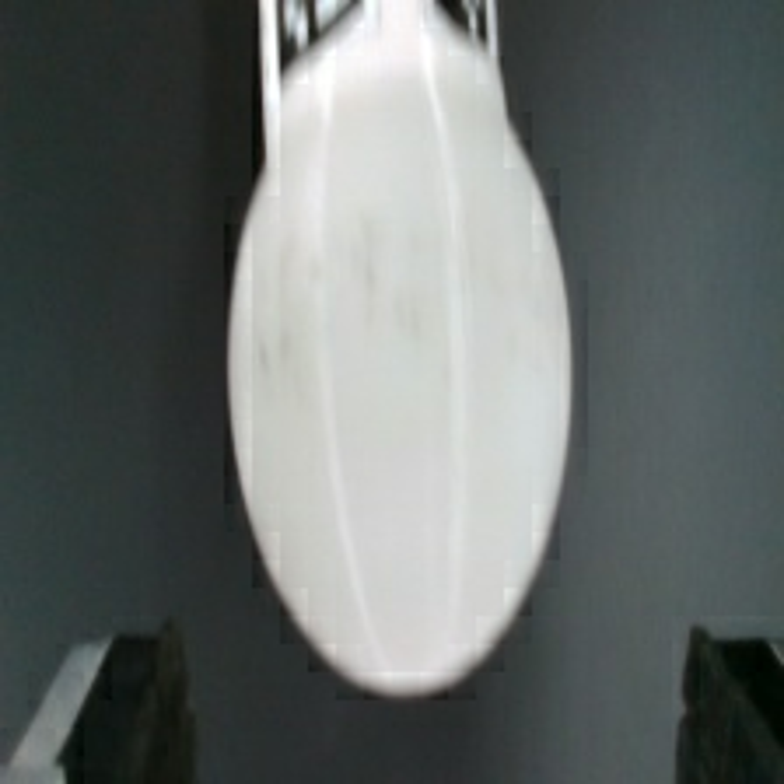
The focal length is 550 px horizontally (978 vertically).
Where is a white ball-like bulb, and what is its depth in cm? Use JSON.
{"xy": [397, 369], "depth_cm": 7.9}
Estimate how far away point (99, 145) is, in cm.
12.8
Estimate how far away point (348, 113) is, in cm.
8.3
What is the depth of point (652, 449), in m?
0.139
